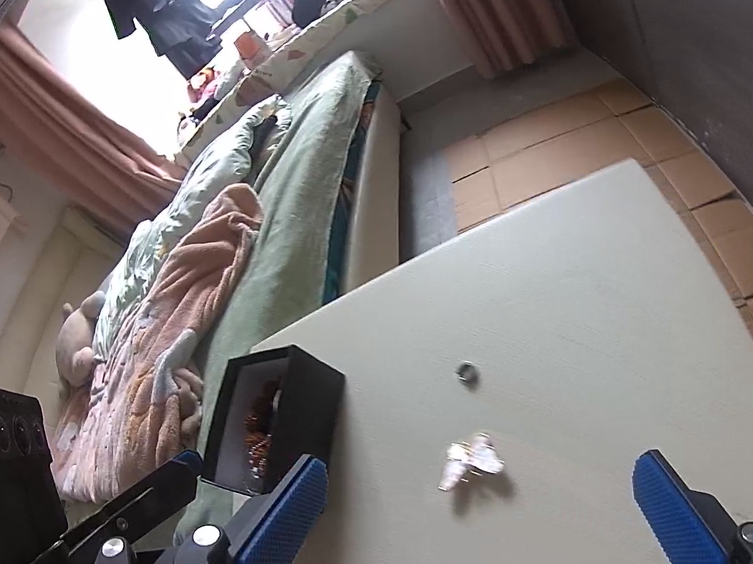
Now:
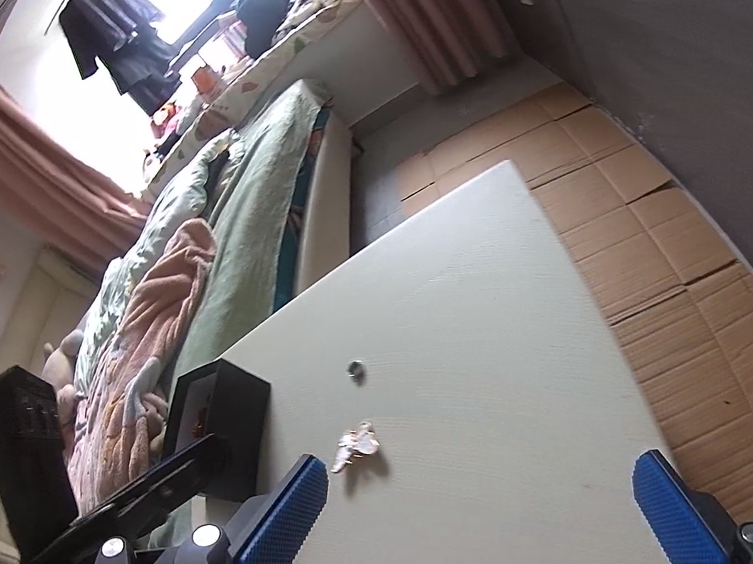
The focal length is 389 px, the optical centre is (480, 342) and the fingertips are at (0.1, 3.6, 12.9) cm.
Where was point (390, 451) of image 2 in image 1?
[515, 470]
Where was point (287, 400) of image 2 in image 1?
[368, 395]
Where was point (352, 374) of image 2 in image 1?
[462, 377]
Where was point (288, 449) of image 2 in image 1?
[369, 449]
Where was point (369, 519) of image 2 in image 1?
[484, 543]
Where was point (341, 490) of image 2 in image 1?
[448, 508]
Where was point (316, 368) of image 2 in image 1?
[410, 364]
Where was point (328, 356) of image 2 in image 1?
[426, 352]
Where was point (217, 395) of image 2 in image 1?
[289, 384]
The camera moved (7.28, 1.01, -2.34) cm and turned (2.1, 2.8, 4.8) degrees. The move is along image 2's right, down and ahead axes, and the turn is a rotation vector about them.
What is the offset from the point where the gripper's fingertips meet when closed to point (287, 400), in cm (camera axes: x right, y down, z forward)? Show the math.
Same point in image 1: (368, 395)
Lens distortion: too large to triangulate
Depth by eye ≈ 30.5 cm
Right of the camera ≈ -16.8 cm
Down from the camera ≈ 5.0 cm
Offset = (right, down, depth) - fingertips = (-16.8, 5.0, 30.5) - (0.1, 3.6, 12.9) = (-16.9, 1.4, 17.6) cm
Would the fingertips close on that exact spot? no
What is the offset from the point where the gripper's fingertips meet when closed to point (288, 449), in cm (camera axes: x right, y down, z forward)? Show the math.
Same point in image 1: (369, 449)
Lens distortion: too large to triangulate
Depth by eye ≈ 28.0 cm
Right of the camera ≈ -15.6 cm
Down from the camera ≈ 8.7 cm
Offset = (right, down, depth) - fingertips = (-15.6, 8.7, 28.0) - (0.1, 3.6, 12.9) = (-15.7, 5.1, 15.1) cm
Would the fingertips close on that exact spot? no
